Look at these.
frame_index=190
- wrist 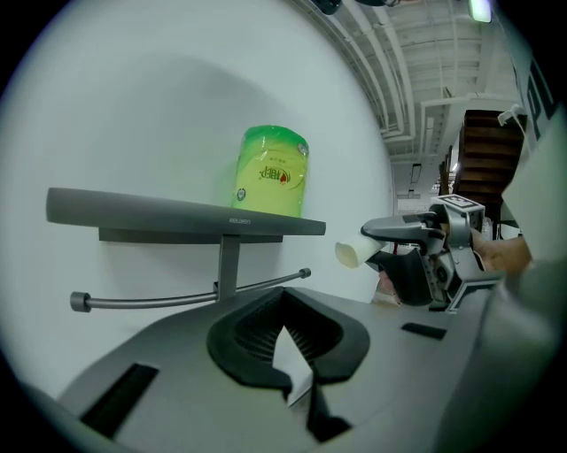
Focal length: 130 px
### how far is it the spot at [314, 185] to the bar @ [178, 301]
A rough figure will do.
333 mm

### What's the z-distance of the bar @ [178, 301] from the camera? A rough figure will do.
91 mm

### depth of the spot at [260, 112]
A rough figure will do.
201 mm

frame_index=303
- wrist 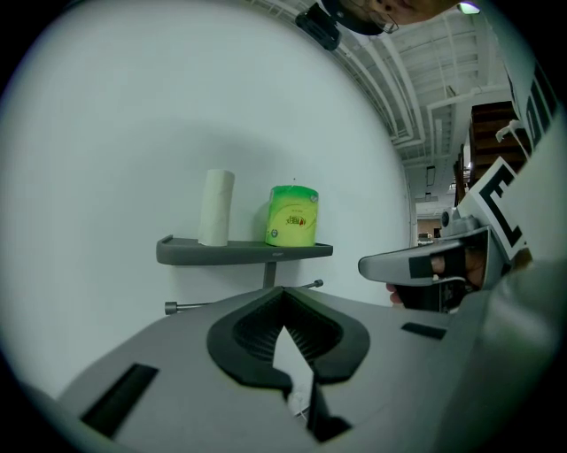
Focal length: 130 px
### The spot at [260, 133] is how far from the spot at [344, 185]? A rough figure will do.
346 mm

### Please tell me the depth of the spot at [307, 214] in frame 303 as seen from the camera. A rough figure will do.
218 mm

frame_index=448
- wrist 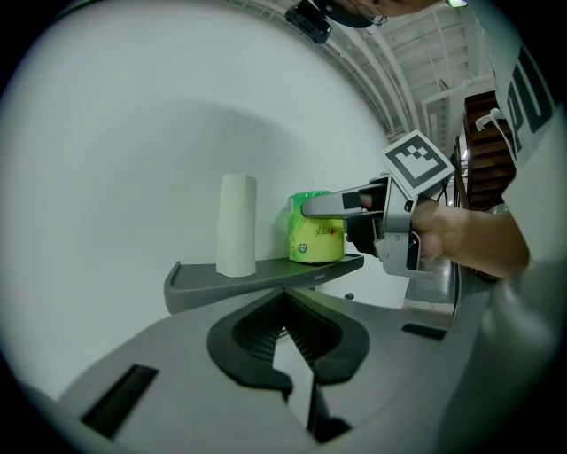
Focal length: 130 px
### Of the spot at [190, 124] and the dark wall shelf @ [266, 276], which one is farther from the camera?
The spot at [190, 124]

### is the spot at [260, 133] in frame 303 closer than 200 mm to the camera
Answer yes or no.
No

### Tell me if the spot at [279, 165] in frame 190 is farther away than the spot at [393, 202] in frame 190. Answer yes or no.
No

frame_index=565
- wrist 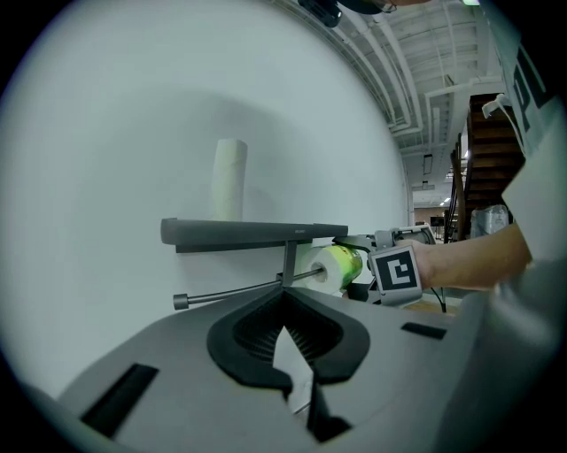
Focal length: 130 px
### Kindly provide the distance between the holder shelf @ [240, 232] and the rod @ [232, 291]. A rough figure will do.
84 mm

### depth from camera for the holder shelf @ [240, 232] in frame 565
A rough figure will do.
121 mm

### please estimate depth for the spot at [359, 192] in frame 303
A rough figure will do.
545 mm

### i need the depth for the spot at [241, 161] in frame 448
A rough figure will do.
211 mm

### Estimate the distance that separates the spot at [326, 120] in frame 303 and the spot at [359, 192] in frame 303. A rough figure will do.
339 mm

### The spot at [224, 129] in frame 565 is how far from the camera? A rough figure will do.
189 mm

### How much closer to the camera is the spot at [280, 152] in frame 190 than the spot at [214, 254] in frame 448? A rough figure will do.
44 mm

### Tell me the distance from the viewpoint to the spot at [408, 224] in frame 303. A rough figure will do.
1601 mm

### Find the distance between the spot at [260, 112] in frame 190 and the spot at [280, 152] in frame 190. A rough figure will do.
151 mm

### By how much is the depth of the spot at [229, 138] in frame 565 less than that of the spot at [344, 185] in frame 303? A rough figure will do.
330 mm

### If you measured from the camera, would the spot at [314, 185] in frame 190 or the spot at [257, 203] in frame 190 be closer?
The spot at [257, 203] in frame 190

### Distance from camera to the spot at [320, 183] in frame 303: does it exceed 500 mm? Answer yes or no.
No

